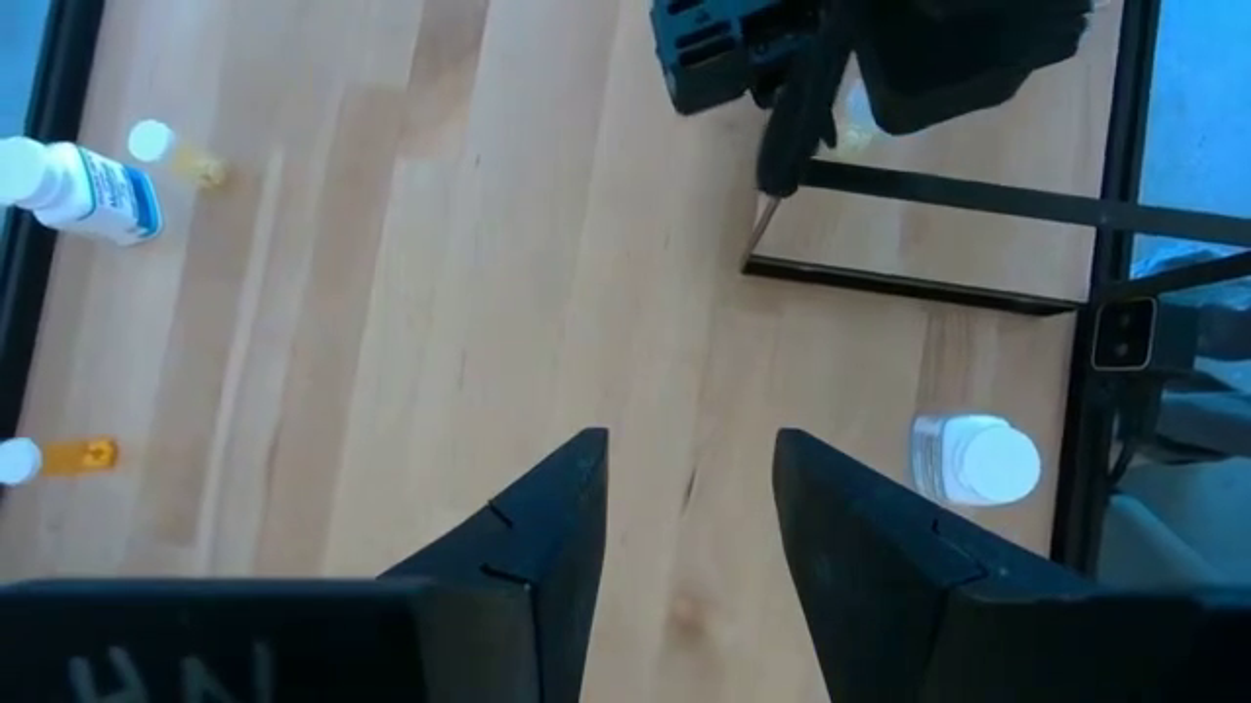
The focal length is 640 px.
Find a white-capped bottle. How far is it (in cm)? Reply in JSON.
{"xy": [88, 194], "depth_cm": 39.5}
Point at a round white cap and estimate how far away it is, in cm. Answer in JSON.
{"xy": [997, 461], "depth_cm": 32.8}
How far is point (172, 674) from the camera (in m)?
0.035
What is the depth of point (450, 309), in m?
0.436
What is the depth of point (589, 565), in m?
0.089
